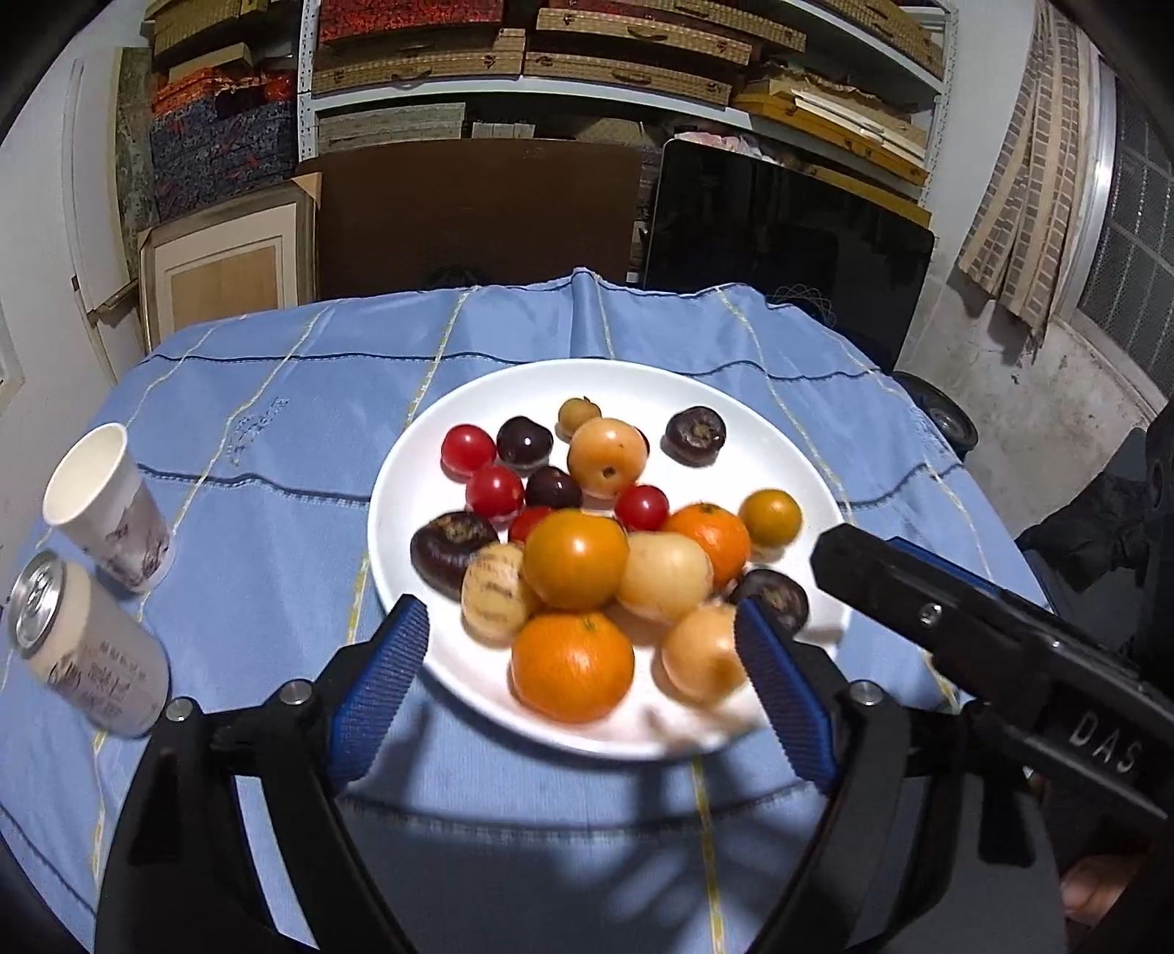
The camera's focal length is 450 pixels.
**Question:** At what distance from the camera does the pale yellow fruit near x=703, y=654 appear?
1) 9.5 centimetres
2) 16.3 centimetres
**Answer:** 2) 16.3 centimetres

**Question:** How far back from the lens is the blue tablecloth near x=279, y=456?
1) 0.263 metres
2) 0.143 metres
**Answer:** 1) 0.263 metres

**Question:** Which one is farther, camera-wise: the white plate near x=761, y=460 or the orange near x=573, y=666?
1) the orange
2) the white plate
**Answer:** 2) the white plate

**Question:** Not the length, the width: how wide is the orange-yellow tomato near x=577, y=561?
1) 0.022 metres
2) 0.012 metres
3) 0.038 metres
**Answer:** 3) 0.038 metres

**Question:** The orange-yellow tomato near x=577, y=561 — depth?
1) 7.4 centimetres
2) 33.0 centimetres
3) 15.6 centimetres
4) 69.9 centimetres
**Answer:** 3) 15.6 centimetres

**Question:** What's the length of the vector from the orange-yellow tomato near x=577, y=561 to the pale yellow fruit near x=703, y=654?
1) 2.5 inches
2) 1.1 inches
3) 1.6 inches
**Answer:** 1) 2.5 inches

